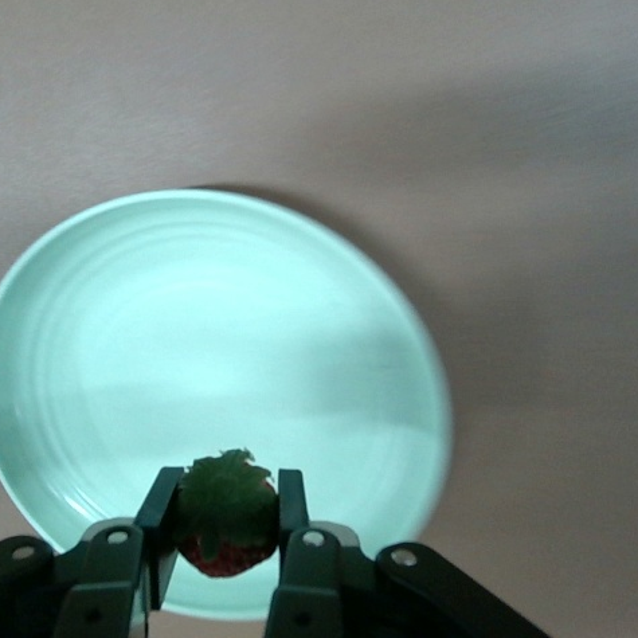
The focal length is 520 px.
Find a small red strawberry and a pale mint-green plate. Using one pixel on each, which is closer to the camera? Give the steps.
Small red strawberry: at (226, 529), depth ≈ 13.5 cm
Pale mint-green plate: at (172, 328), depth ≈ 22.7 cm
Compare the depths: 13.5 < 22.7
Answer: small red strawberry
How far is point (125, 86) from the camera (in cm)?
20.1
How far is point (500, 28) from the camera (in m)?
0.18
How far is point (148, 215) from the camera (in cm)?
19.9
